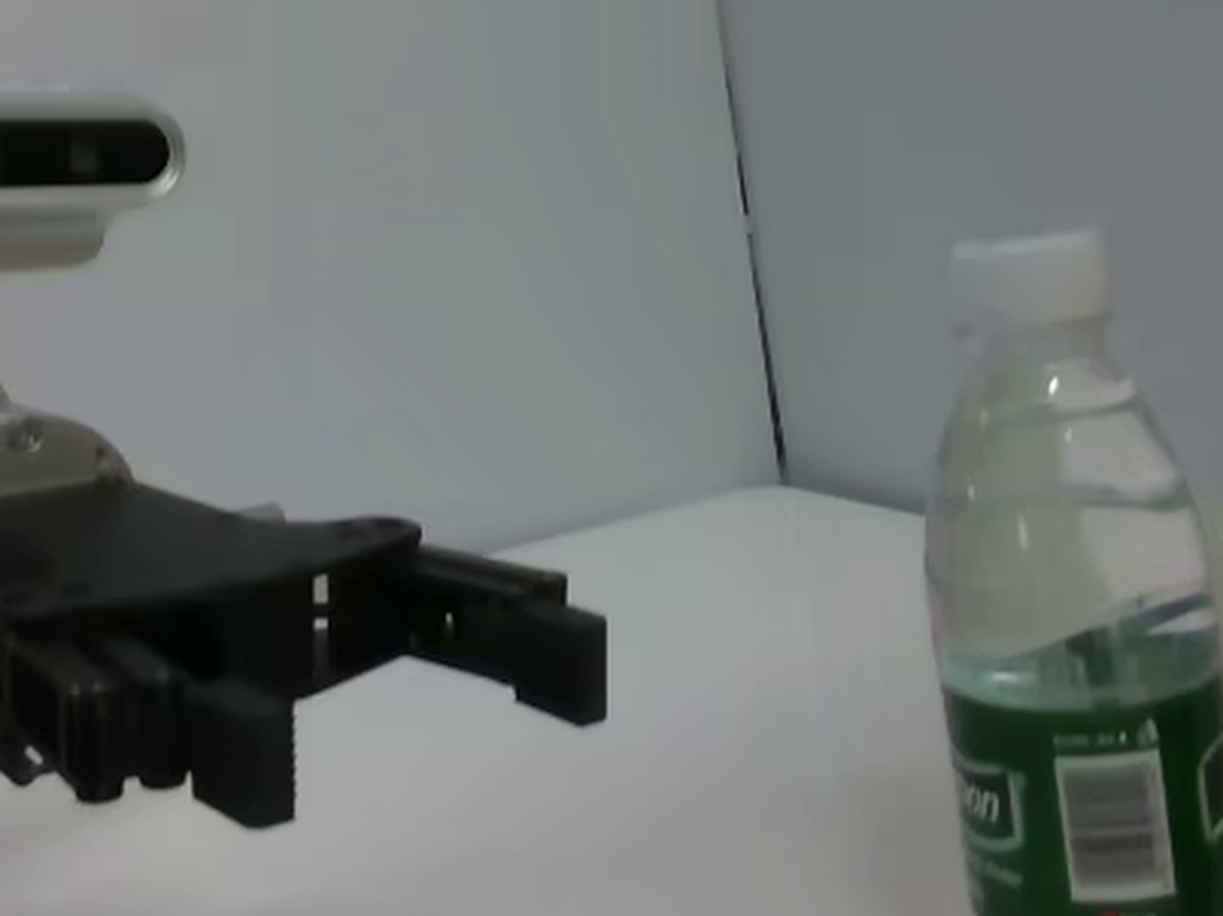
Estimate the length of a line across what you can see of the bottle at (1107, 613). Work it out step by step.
Real span ≈ 5.9 cm
Edge pixels: (934, 634), (1217, 600)
Span in the image = √((1217 - 934)² + (634 - 600)²) = 285 px
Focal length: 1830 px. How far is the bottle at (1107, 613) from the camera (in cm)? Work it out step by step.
Depth = focal length × real span / span in the image = 1830 × 5.9 / 285 = 37.9 cm
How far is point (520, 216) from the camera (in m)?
0.938
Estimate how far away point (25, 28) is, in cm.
83.3
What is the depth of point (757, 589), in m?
0.800
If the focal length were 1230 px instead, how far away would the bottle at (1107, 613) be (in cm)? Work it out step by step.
Depth = focal length × real span / span in the image = 1230 × 5.9 / 285 = 25.5 cm
